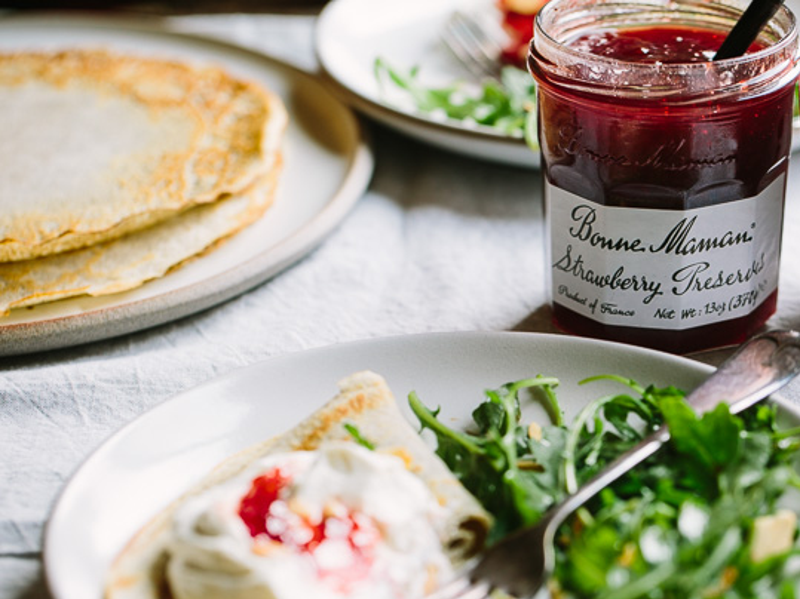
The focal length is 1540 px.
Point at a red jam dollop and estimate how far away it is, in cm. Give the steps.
Position in the image: (303, 525)
Endpoints: (242, 498), (370, 552)
Apparent span = √((370 − 242)² + (552 − 498)²) = 139 px
True span ≈ 3.5 cm
Distance from the camera = focal length × true span ÷ apparent span = 1540 × 3.5 ÷ 139 = 38.8 cm
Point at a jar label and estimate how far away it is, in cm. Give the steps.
Position in the image: (662, 260)
Endpoints: (549, 263), (778, 257)
Apparent span = √((778 − 549)² + (263 − 257)²) = 229 px
True span ≈ 7.1 cm
Distance from the camera = focal length × true span ÷ apparent span = 1540 × 7.1 ÷ 229 = 47.7 cm
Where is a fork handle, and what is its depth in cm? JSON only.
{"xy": [719, 387], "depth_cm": 44.0}
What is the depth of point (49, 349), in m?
0.521
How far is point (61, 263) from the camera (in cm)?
54.9
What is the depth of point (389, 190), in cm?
64.4
